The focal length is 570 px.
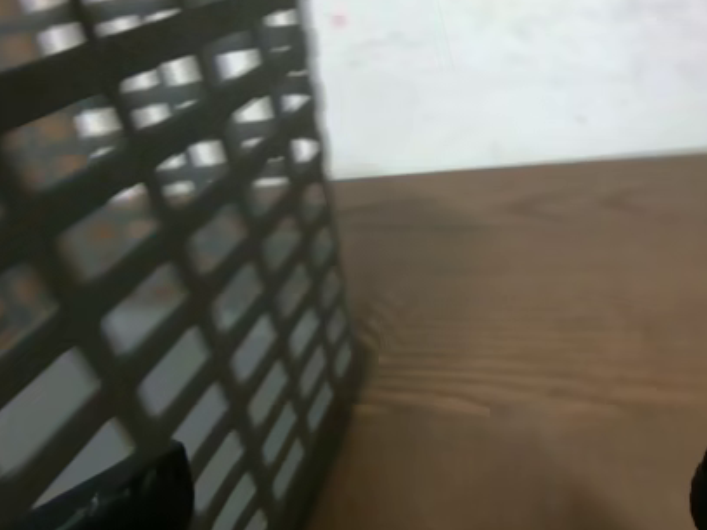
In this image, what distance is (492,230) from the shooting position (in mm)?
484

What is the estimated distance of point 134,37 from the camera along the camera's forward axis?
0.484ft

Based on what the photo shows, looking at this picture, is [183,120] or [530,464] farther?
[530,464]

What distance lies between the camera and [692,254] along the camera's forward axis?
15.26 inches

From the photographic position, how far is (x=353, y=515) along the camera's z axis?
0.278m

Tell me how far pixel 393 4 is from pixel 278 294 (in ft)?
1.376

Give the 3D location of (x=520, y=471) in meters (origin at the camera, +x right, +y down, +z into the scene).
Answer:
(0.083, 0.104, 0.273)

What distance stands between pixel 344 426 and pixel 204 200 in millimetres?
195

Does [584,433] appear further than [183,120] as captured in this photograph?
Yes

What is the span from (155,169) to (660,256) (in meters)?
0.369

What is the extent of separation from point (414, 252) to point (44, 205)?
372mm

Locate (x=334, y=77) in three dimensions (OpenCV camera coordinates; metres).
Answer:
(-0.018, -0.195, 0.599)

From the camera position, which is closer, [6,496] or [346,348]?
[6,496]

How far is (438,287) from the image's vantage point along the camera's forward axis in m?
0.427

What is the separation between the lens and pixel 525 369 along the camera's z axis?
33.2 cm

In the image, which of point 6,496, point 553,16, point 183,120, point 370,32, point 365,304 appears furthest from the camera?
point 370,32

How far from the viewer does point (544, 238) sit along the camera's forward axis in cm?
45.1

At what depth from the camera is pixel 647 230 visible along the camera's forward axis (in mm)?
429

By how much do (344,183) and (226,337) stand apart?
47.1 cm

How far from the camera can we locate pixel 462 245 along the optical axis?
1.551ft

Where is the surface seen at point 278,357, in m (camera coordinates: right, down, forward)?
(-0.028, 0.036, 0.226)

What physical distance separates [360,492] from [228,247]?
0.163 meters

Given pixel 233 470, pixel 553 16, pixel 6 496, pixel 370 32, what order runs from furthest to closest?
pixel 370 32 → pixel 553 16 → pixel 233 470 → pixel 6 496
